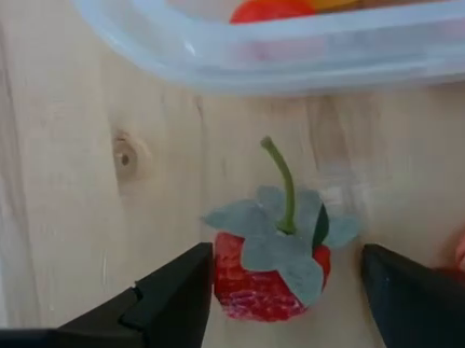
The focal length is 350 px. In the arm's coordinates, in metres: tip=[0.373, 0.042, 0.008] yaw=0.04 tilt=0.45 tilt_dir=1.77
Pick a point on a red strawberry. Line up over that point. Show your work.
Red strawberry: pixel (271, 274)
Where the gripper would land: (289, 259)
Offset right in the image: about -0.005 m
Offset up in the image: about -0.002 m
Image right, in the arm's axes = (cos(yaw), sin(yaw)) = (cos(0.04), sin(0.04)) = (0.999, 0.040)
Image up, in the arm's axes = (-sin(yaw), cos(yaw)) = (-0.040, 0.999)
Move = offset right * image right + offset up * image up = -0.005 * (0.999, 0.040) + (-0.002) * (-0.040, 0.999) = (-0.005, -0.002) m
Target = tip + move = (0.373, 0.042) + (-0.005, -0.002) = (0.368, 0.040) m
Length of the move = sqrt((-0.005)^2 + (-0.002)^2) = 0.005 m
Lined up before moving (within 0.02 m)? 0.005 < 0.02, so yes
